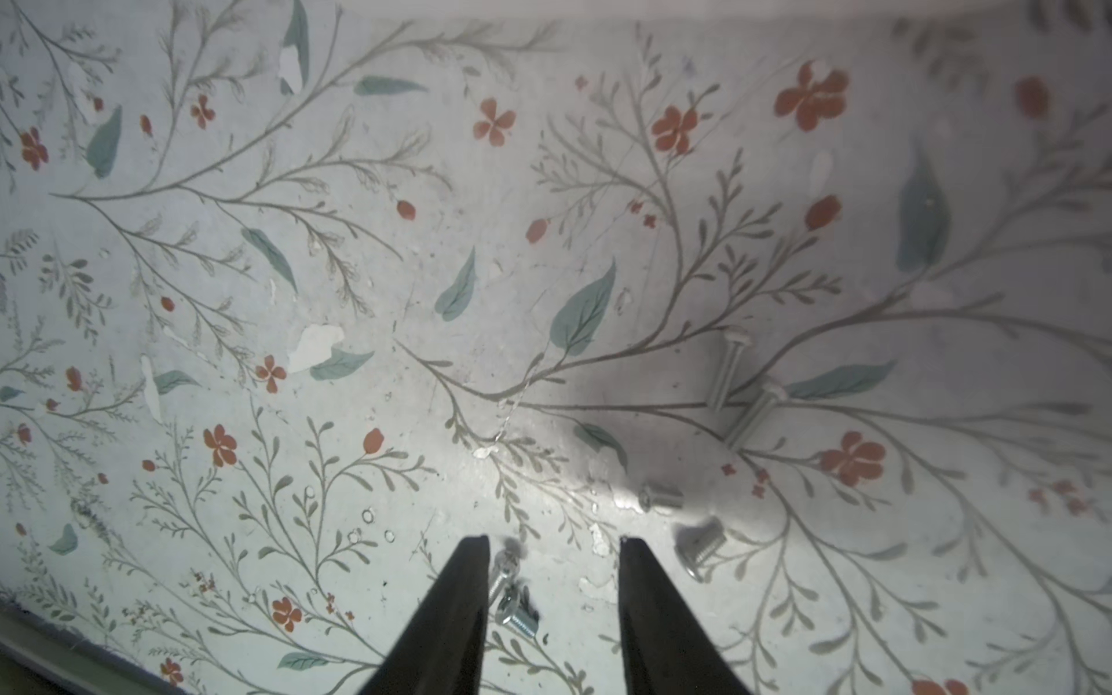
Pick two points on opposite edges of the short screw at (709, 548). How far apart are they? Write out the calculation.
Actual size ~ 1.7 cm
Endpoints: (683, 566), (725, 538)
Size in the image = sqrt((725 - 683)**2 + (566 - 538)**2) = 50 px
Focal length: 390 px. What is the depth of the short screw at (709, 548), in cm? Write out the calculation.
Distance from the camera = focal length * actual size / size in the image = 390 * 1.7 / 50 = 13.3 cm
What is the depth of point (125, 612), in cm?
20.8
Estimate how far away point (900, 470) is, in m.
0.11
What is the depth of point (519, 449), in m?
0.14
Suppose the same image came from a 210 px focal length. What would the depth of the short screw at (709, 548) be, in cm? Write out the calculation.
Distance from the camera = focal length * actual size / size in the image = 210 * 1.7 / 50 = 7.1 cm
